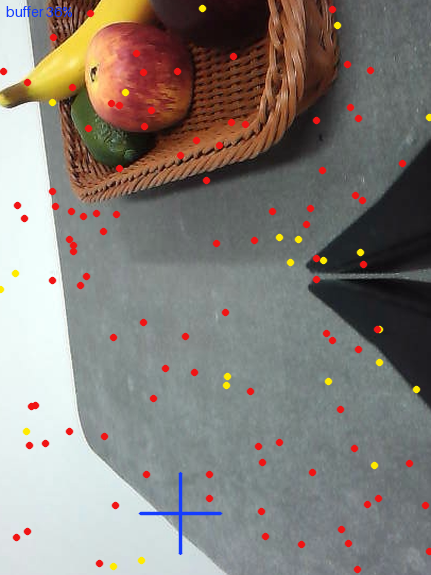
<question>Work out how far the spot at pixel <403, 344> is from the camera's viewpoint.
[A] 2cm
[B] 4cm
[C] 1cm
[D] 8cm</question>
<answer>[D]</answer>
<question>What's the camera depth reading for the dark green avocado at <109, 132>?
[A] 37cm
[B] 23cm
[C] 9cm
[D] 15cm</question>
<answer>[A]</answer>
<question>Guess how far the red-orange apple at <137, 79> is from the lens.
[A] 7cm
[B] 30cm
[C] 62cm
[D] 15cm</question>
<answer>[B]</answer>
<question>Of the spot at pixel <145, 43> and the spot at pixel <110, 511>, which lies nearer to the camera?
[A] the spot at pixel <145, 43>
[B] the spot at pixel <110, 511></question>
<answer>[A]</answer>
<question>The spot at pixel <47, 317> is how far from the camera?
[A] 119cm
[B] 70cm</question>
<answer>[B]</answer>
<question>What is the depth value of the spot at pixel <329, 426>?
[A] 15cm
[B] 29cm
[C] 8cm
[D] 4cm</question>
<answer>[B]</answer>
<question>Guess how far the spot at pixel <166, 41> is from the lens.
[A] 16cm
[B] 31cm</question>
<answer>[B]</answer>
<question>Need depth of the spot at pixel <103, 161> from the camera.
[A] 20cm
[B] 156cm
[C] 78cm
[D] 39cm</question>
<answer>[D]</answer>
